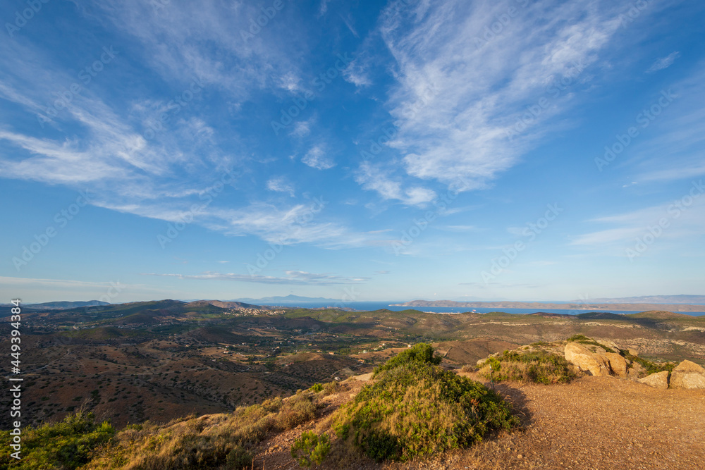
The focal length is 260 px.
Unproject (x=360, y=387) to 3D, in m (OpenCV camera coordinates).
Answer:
(0.51, 9.63, 16.69)

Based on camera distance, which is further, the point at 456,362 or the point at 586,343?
the point at 456,362

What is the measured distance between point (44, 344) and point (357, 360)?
235 feet

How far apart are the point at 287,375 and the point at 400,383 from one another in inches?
1999

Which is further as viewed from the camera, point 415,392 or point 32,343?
point 32,343

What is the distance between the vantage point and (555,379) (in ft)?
47.1

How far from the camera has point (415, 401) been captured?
8.27 metres

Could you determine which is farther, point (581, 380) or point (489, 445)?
point (581, 380)

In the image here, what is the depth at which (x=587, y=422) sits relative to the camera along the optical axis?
30.3 feet

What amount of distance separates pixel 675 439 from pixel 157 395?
4498 cm

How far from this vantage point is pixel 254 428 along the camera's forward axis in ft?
31.5

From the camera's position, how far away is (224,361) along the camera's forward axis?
208ft

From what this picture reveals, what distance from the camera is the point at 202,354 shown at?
2721 inches

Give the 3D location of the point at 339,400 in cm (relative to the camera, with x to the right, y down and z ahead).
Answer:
(-68, 869, 1384)

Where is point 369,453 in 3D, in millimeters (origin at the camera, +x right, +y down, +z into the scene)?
(473, 5982, 7223)

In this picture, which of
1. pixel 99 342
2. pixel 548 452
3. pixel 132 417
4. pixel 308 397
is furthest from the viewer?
pixel 99 342

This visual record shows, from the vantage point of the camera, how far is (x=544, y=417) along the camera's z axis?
32.0 ft

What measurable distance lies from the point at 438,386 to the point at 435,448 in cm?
232

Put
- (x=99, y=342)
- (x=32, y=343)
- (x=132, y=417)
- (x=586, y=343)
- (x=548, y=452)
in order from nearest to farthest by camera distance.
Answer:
(x=548, y=452), (x=586, y=343), (x=132, y=417), (x=32, y=343), (x=99, y=342)

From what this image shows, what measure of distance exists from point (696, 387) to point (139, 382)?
5377 centimetres

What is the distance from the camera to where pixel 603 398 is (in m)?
12.0

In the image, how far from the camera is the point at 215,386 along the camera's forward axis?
4147cm

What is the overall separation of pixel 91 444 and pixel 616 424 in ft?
56.9
